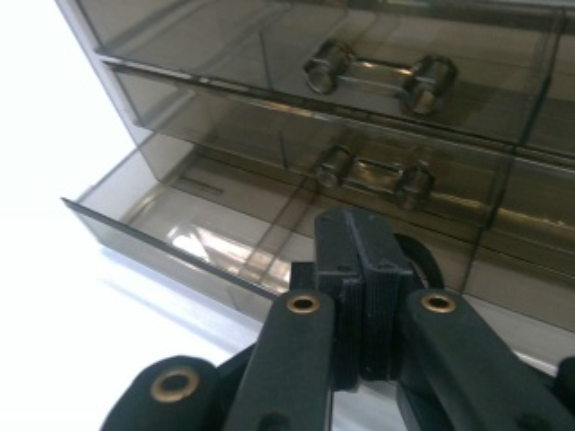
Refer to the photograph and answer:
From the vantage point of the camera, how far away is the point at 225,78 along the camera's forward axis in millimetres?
126

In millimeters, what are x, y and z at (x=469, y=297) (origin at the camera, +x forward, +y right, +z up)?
(143, 68, -31)

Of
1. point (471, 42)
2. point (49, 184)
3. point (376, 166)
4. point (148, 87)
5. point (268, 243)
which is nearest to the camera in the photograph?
point (471, 42)

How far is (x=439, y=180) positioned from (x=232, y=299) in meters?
0.082

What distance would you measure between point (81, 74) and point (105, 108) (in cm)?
5.6

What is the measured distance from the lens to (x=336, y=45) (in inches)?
3.75

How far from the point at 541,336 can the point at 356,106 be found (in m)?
0.102

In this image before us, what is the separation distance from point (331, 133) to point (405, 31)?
0.040 m

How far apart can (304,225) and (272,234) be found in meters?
0.015

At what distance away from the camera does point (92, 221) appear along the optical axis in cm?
15.4

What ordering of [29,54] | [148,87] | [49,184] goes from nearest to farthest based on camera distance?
[148,87], [49,184], [29,54]

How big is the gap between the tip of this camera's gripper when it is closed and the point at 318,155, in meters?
0.035

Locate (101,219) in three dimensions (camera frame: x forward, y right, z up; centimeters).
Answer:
(15.0, -7.0, -0.2)

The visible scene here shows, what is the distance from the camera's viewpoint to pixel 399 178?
4.52 inches

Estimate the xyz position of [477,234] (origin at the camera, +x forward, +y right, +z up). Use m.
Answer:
(0.159, 0.079, -0.008)

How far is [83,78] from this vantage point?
0.913ft

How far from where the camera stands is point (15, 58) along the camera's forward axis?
1.021 feet

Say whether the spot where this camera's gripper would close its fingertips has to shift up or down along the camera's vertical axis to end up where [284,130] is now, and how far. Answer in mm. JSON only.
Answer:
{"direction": "up", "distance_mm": 37}

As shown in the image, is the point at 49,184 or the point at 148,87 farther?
the point at 49,184

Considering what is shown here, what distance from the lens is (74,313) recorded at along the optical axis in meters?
0.157

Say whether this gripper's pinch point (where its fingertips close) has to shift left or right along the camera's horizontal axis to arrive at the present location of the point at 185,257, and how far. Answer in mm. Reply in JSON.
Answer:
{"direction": "left", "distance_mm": 49}

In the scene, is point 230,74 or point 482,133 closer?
point 482,133

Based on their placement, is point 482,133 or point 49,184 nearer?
point 482,133

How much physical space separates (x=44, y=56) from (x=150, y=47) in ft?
0.779

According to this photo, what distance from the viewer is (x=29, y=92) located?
27.4cm

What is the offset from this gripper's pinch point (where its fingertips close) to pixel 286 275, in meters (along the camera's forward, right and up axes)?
(0.045, -0.014, -0.016)

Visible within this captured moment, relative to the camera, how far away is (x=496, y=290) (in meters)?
0.143
